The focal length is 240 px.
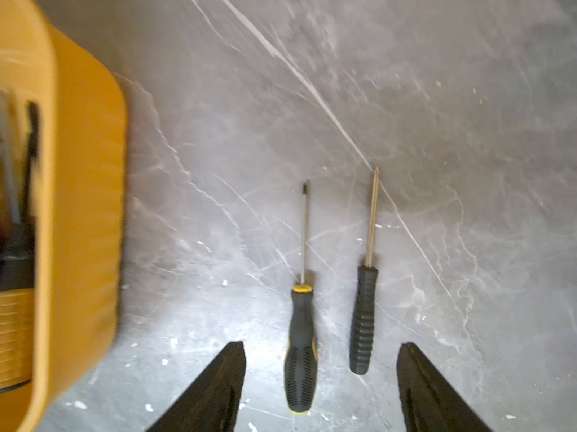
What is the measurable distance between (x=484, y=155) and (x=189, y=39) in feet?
0.798

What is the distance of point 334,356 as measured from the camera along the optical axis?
192mm

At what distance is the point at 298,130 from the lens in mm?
188

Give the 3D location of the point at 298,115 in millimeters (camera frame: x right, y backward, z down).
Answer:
(9, -188, -72)

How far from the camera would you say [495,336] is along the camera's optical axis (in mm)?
181

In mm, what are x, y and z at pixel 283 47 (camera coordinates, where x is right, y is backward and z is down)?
(-3, -187, -120)

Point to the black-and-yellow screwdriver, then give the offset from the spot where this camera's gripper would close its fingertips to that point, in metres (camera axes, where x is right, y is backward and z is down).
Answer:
(300, 355), offset (0.000, -0.079, 0.042)

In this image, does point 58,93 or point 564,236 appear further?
point 564,236

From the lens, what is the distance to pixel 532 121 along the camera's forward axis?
17.3 cm

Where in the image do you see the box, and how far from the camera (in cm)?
(87,187), 15.8 cm

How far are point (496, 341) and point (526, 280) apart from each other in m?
0.052

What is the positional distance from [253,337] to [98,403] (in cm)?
13.5

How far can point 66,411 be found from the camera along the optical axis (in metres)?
0.214

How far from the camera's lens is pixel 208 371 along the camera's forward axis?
80mm

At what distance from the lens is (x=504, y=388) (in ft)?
0.598

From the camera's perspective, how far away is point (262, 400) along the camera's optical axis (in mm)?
199

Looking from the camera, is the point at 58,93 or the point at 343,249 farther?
the point at 343,249

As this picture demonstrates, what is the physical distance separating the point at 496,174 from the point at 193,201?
23.8 centimetres
